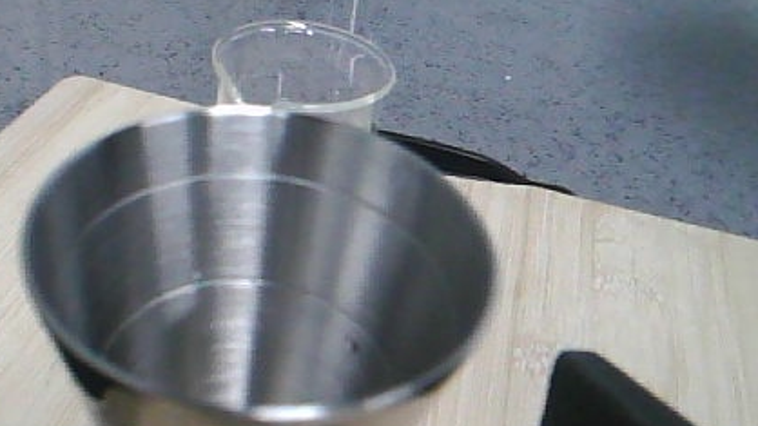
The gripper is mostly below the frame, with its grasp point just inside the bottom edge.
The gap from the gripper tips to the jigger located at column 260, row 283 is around 0.016 meters.
